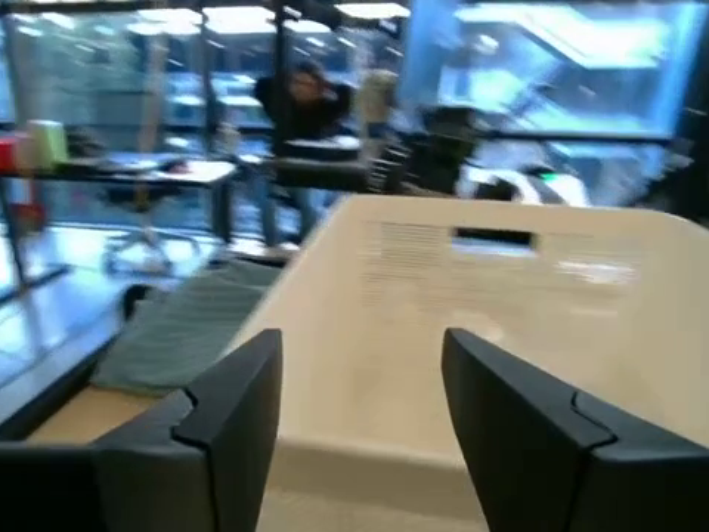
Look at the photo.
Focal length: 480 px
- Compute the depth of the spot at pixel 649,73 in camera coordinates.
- It's roughly 3.14 metres from the lens.
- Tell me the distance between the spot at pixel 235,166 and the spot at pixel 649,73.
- The distance is about 2.67 metres.
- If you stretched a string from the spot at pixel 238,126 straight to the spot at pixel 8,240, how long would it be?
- About 1.63 metres apart.
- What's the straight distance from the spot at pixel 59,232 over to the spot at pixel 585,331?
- Best guess: 4.32 metres.
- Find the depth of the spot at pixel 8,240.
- It's 2.84 metres away.
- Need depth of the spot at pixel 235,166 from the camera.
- 2.19 metres or so.
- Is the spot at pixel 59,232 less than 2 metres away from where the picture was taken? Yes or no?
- no
